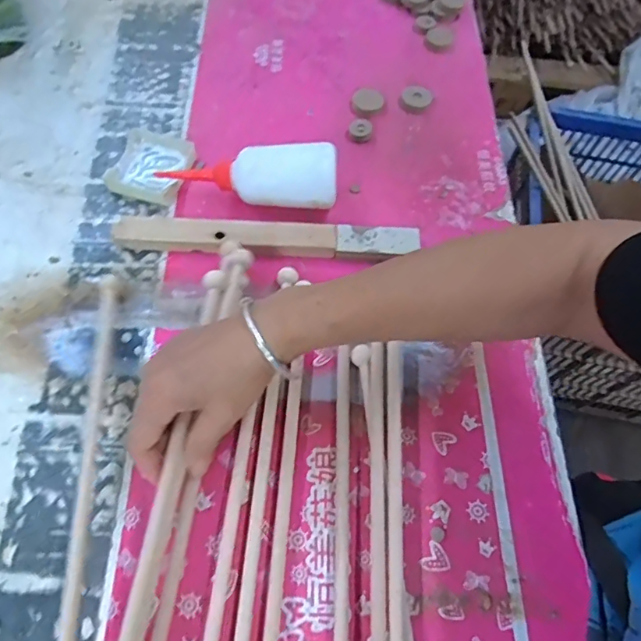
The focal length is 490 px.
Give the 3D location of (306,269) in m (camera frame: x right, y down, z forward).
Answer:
(-0.014, -0.049, 0.474)

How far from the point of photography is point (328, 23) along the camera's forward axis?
627 millimetres

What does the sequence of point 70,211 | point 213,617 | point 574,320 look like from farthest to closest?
point 70,211 > point 213,617 > point 574,320

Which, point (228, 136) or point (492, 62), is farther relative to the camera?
point (492, 62)

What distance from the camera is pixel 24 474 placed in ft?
1.28

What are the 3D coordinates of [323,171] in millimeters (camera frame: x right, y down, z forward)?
(3, -145, 480)

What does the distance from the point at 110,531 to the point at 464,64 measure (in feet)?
2.07

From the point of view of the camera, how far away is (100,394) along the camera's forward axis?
0.41 m

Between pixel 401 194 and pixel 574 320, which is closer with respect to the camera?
pixel 574 320

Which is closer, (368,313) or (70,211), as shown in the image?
(368,313)

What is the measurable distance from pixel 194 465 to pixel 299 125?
380 millimetres

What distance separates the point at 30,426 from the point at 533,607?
1.361 ft

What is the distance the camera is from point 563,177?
0.97 metres

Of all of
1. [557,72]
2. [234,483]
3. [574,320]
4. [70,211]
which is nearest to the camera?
[574,320]

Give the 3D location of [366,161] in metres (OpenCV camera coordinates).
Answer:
(0.050, -0.172, 0.534)

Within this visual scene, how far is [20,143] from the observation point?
1.749 feet

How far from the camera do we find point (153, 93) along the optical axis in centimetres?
57.4

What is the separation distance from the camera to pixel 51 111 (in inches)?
21.81

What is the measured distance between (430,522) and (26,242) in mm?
448

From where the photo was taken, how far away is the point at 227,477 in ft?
1.30

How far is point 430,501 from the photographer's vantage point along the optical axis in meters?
0.39

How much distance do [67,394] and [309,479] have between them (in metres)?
0.21

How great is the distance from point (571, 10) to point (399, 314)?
55.33 inches
